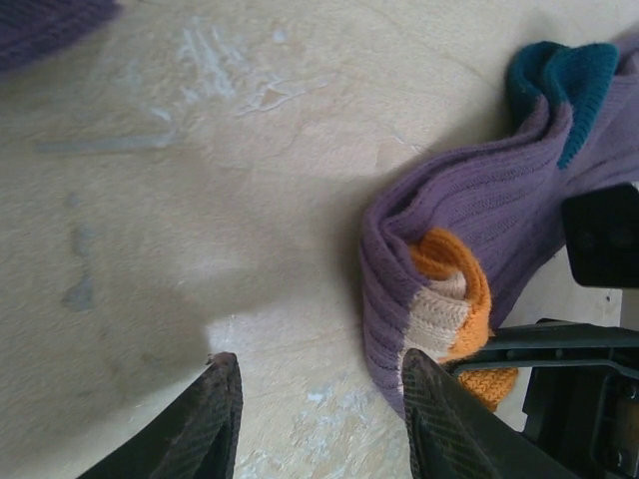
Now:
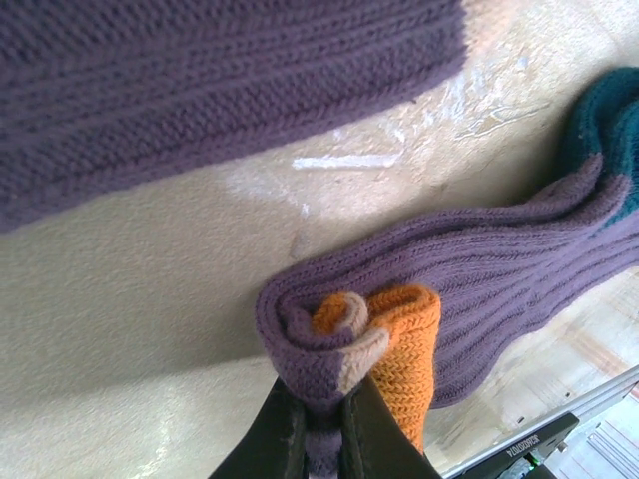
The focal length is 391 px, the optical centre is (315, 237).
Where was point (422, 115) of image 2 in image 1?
[181, 92]
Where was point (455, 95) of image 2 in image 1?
[212, 70]
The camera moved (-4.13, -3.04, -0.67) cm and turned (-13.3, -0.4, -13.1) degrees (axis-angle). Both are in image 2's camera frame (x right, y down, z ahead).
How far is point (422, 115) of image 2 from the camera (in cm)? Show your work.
Match in image 1: (181, 92)
Lens distortion: small
With the camera's turn undone = (181, 92) rotated by (13.3, 0.4, 13.1) degrees = (218, -54)
Parallax in x = 218 - 422 = -204 px
Pixels from centre = 218 - 315 = -97 px
Depth = (focal length * move right - pixels from centre * move ahead) / parallax = (391 * (-4.13) - (-97) * (-0.67)) / (-204) = (-1614.83 - 64.99) / (-204) = -1679.82 / (-204) = 8.2 cm
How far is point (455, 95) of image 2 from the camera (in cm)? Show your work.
Match in image 1: (212, 70)
Lens distortion: small
With the camera's turn undone = (212, 70) rotated by (13.3, 0.4, 13.1) degrees = (258, -74)
Parallax in x = 258 - 455 = -197 px
Pixels from centre = 258 - 315 = -57 px
Depth = (focal length * move right - pixels from centre * move ahead) / parallax = (391 * (-4.13) - (-57) * (-0.67)) / (-197) = (-1614.83 - 38.19) / (-197) = -1653.02 / (-197) = 8.4 cm
